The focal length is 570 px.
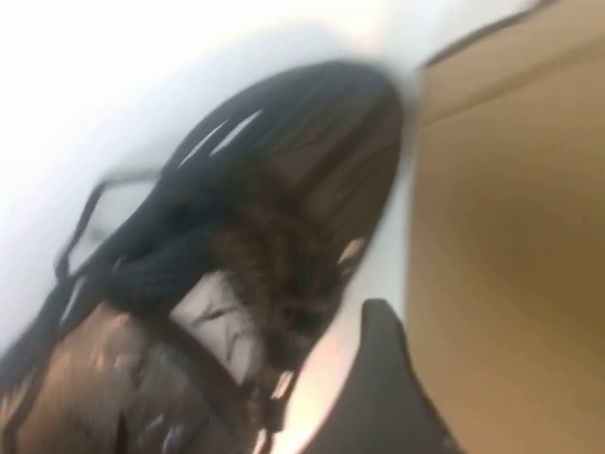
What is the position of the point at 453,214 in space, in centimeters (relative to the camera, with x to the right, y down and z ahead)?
(7.7, -0.9, 27.7)

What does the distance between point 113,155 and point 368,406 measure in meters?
0.193

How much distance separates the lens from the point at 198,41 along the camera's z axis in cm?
26.3

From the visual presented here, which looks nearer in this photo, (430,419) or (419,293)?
(430,419)

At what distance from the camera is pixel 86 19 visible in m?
0.240

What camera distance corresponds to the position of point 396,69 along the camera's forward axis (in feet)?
1.030

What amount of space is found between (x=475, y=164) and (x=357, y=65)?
0.081 m

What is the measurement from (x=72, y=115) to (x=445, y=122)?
0.178 meters

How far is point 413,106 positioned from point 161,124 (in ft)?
0.458

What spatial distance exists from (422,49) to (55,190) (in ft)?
0.697

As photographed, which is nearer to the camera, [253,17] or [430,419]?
[430,419]

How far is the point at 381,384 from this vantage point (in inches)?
3.27

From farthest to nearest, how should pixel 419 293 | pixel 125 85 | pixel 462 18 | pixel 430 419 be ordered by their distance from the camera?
1. pixel 462 18
2. pixel 419 293
3. pixel 125 85
4. pixel 430 419

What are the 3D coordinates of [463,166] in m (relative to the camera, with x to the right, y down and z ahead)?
(0.082, -0.032, 0.277)

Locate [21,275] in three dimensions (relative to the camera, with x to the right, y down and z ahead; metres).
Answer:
(-0.105, 0.016, 0.221)

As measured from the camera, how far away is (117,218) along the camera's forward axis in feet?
0.782

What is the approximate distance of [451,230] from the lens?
277 millimetres

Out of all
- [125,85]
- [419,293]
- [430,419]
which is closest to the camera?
[430,419]

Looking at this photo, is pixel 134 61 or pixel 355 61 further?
pixel 355 61

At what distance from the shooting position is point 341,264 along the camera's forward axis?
28.1 cm

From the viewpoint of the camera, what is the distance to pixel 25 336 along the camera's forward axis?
0.717 feet

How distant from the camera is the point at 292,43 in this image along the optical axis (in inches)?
11.25

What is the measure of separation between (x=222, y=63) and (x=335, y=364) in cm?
15.4
